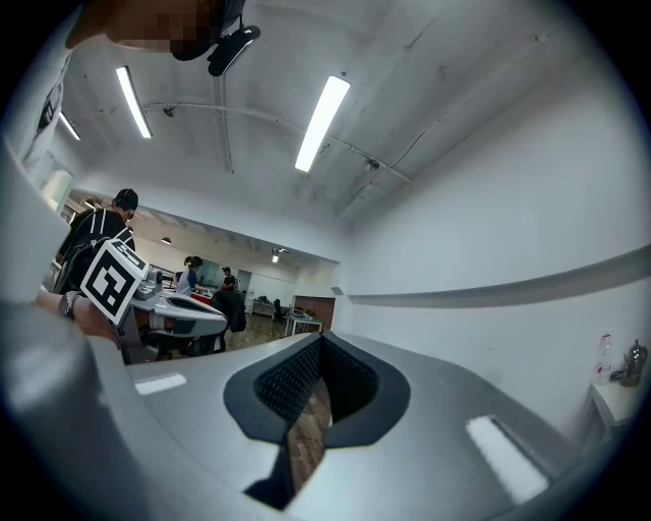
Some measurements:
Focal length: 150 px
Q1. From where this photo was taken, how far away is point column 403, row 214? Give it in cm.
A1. I'd estimate 195.3cm.

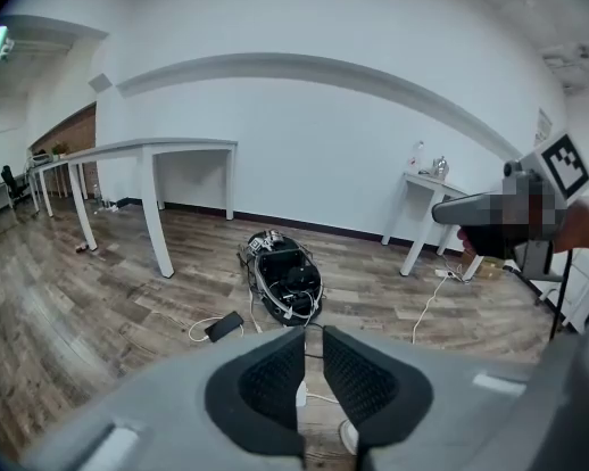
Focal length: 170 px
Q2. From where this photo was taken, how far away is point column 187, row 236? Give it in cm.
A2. I'd estimate 136.8cm.

